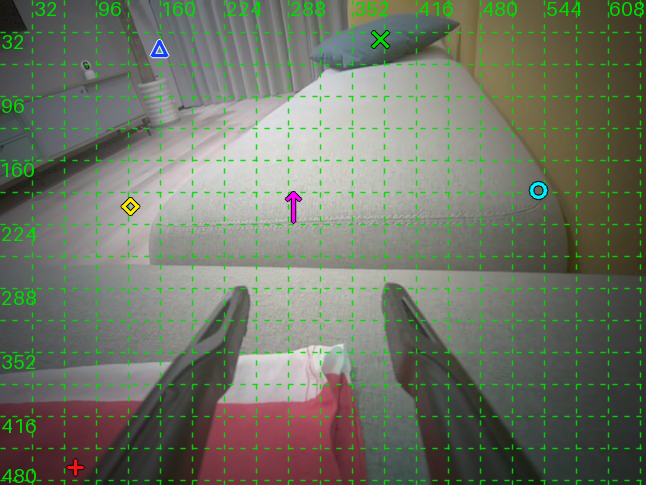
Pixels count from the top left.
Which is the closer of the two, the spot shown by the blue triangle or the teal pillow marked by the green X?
The teal pillow marked by the green X.
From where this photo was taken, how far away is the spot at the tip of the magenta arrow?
0.44 m.
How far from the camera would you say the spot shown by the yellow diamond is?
1.49 m.
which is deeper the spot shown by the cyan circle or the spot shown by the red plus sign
The spot shown by the cyan circle.
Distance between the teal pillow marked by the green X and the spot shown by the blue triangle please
3.09 m.
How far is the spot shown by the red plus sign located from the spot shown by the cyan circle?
0.46 m.
